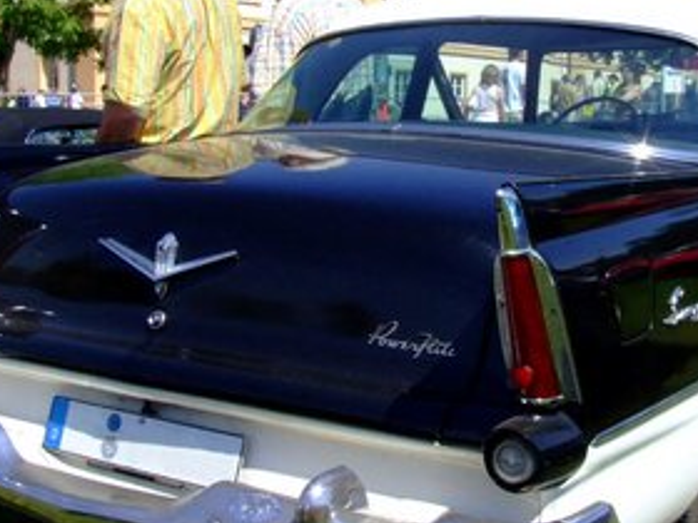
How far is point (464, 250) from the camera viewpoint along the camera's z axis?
237cm

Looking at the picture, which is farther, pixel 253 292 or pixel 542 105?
pixel 542 105

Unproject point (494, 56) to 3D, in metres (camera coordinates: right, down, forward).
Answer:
(0.46, -0.65, 3.72)

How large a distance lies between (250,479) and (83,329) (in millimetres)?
532

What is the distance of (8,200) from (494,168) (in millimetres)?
1211

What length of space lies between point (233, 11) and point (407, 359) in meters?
2.48

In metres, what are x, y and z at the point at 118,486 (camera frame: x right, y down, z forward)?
(-0.50, 0.49, 2.68)

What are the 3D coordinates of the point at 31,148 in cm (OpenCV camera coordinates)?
(-90, -33, 353)

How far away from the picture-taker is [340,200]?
2.60 meters

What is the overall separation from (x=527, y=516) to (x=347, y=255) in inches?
25.6

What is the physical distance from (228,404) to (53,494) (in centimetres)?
47

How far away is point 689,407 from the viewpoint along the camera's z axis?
2.58m

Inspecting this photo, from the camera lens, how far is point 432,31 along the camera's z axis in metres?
3.82

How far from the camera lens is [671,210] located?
2506 millimetres

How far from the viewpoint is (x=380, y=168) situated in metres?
2.90

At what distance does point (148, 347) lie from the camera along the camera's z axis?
260cm

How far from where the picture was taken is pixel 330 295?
244 centimetres

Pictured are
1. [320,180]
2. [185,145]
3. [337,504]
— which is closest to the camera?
[337,504]

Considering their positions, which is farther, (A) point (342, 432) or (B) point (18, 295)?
(B) point (18, 295)

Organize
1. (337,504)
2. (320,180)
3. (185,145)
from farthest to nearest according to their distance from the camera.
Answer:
(185,145), (320,180), (337,504)

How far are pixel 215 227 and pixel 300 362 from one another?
0.39 meters

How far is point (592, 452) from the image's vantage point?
2231 millimetres

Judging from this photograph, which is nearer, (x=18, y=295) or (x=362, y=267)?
(x=362, y=267)
